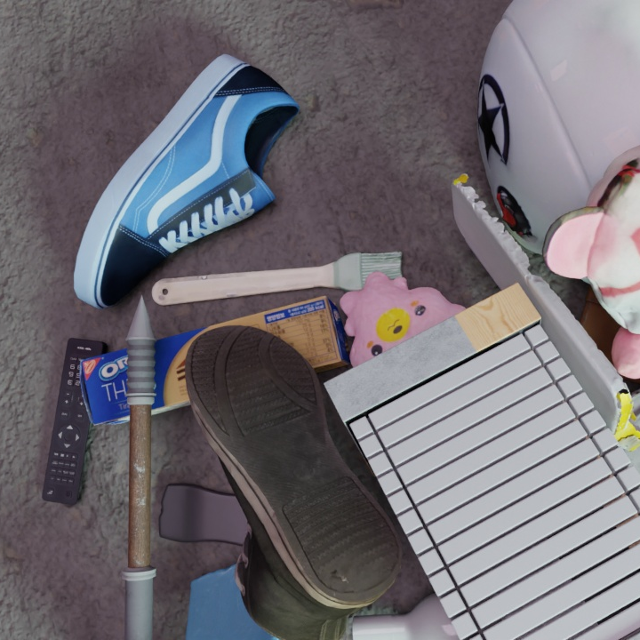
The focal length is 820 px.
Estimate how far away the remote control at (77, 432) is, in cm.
68.3
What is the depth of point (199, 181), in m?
0.627
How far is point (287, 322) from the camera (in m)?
0.629
